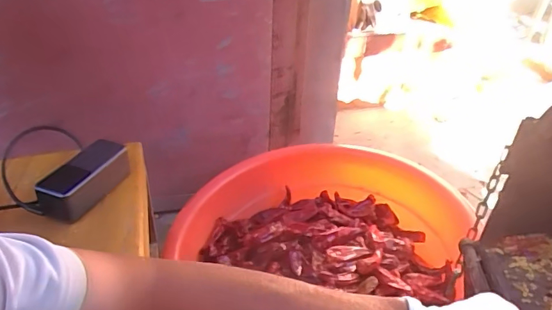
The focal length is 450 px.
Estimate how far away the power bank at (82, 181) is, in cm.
62.3
